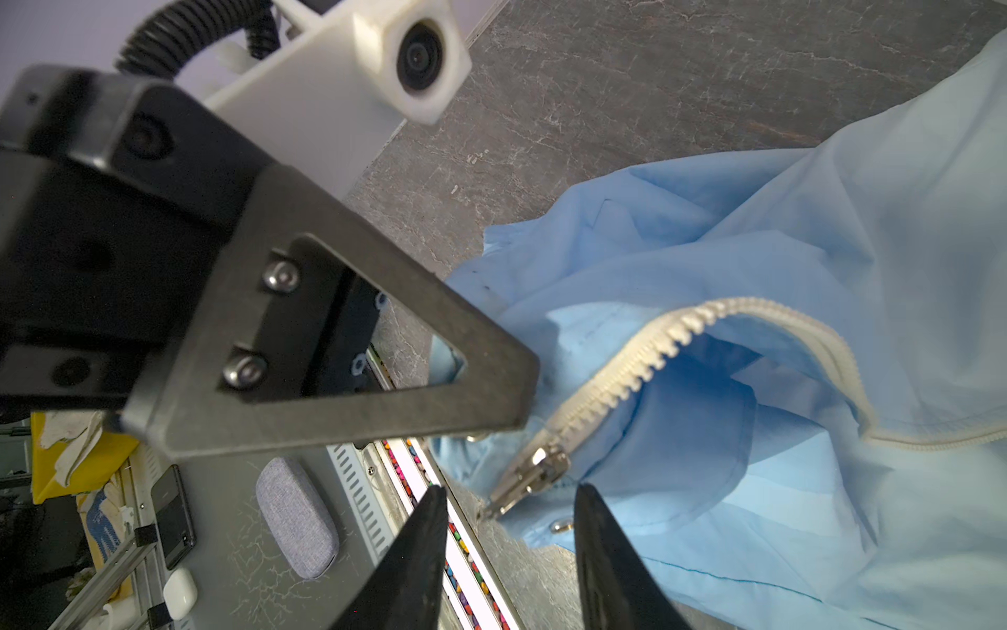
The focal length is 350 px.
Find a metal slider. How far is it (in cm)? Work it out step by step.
Pixel: (547, 466)
Edges: (494, 518), (562, 450)
Size in pixels = sqrt((562 - 494)^2 + (518 - 450)^2) = 96 px
Physical size ≈ 2.3 cm
Depth = focal length * physical size / size in pixels = 350 * 2.3 / 96 = 8.4 cm
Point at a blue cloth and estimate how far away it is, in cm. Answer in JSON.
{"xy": [903, 560], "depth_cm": 25.6}
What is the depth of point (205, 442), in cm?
7.3
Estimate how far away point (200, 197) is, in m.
0.075
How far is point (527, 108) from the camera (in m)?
0.492
